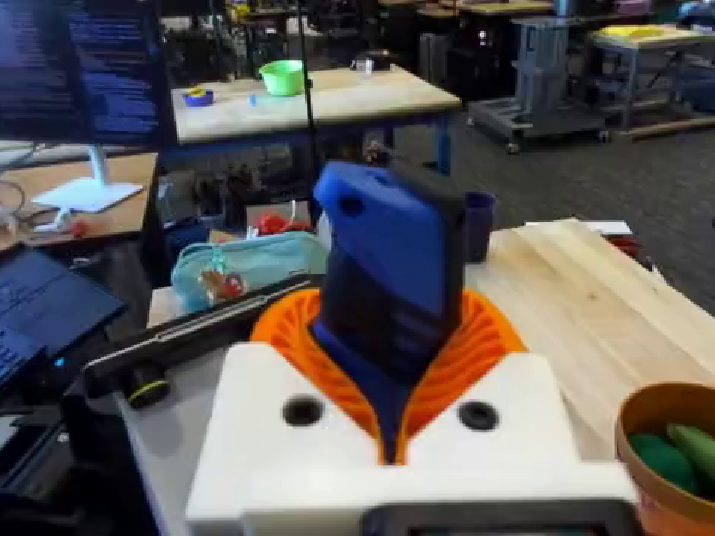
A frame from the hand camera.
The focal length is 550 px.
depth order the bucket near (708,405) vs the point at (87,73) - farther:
The point at (87,73).
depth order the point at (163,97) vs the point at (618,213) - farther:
The point at (618,213).
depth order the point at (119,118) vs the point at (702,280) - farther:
The point at (702,280).
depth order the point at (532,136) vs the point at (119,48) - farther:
The point at (532,136).
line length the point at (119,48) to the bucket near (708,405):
107.2 centimetres.
